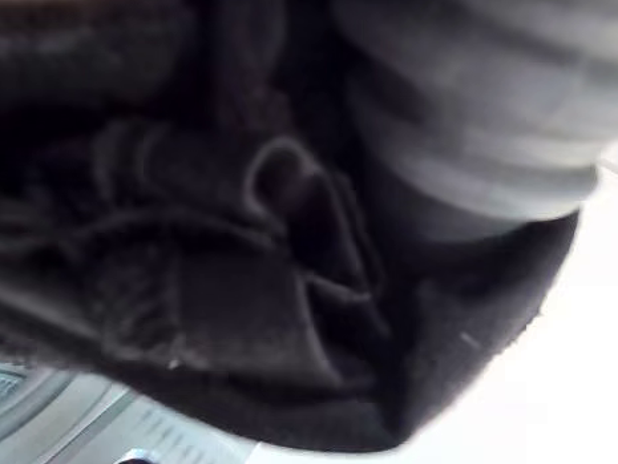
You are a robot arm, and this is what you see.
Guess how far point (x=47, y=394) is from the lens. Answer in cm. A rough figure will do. About 31 centimetres
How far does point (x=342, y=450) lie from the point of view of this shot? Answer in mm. About 73 millimetres
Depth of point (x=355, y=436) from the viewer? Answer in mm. About 73 millimetres
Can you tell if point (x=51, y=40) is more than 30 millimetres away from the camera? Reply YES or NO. YES
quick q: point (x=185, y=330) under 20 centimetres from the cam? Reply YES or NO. YES
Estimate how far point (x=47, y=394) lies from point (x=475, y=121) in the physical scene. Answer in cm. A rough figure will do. About 37 centimetres
